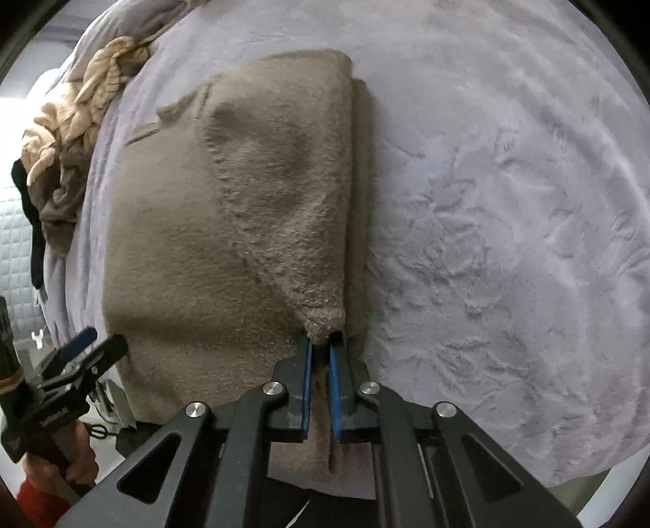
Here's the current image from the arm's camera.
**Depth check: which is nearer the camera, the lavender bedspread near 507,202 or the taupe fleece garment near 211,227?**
The lavender bedspread, I think.

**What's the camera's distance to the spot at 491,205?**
The spot at 491,205 sits about 92 mm away.

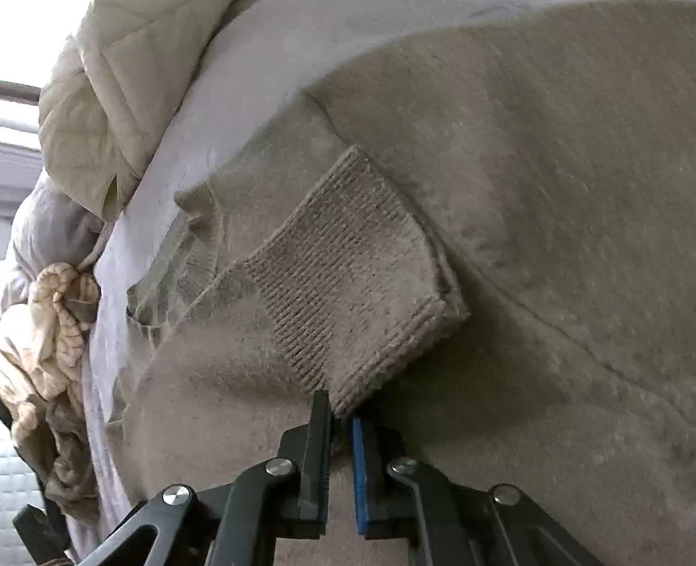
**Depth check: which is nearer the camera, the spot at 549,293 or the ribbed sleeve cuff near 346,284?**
The spot at 549,293, I think.

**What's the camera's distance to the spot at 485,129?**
The spot at 485,129 sits about 93 mm away.

